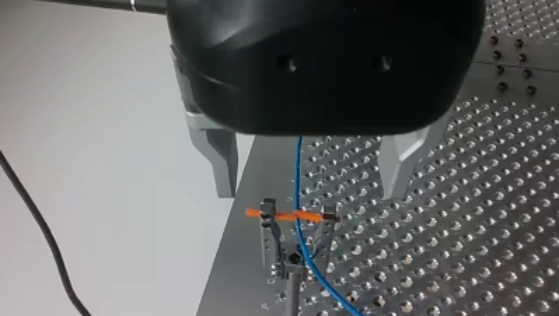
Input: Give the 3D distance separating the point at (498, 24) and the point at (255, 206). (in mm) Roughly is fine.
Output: 418 mm
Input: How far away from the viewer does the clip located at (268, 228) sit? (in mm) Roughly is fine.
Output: 185 mm
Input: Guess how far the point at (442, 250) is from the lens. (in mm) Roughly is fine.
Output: 347 mm
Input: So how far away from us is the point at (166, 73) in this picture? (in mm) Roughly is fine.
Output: 518 mm
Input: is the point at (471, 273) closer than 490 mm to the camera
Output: yes
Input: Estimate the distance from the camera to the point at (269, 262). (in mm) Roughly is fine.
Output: 209 mm
